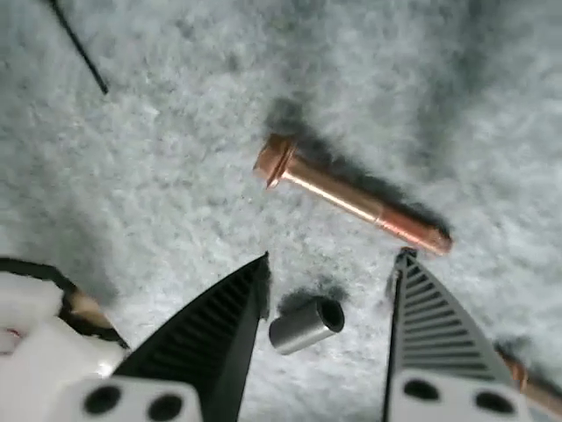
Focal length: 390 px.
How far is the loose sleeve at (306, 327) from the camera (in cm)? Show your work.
Physical size ≈ 1.8 cm
Endpoints: (297, 305), (314, 343)
Size in pixels = √((314 - 297)² + (343 - 305)²) = 42 px
Depth = focal length × physical size / size in pixels = 390 × 1.8 / 42 = 16.7 cm
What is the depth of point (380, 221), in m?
0.137
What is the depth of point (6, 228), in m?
0.203
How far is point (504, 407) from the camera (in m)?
0.070
